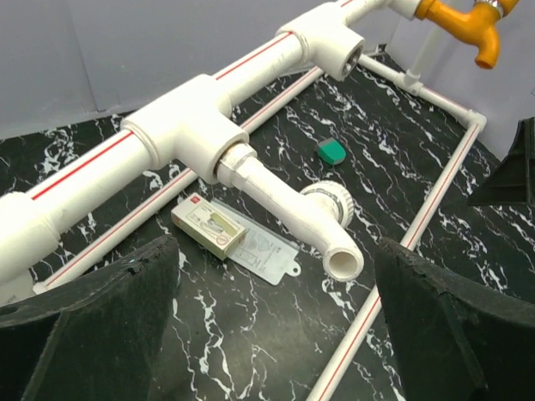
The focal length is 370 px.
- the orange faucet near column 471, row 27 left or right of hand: Right
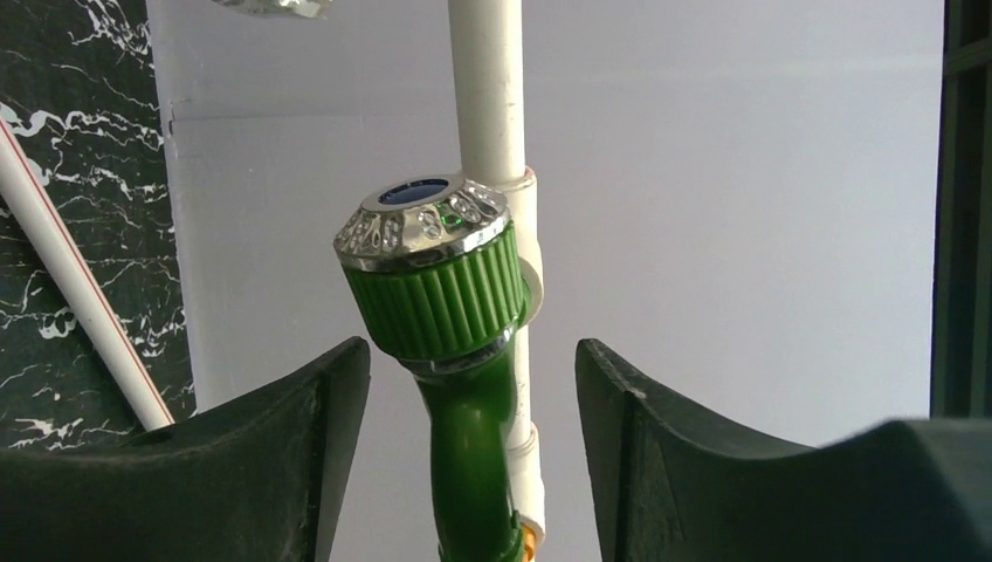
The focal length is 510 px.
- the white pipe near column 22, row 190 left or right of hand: Left
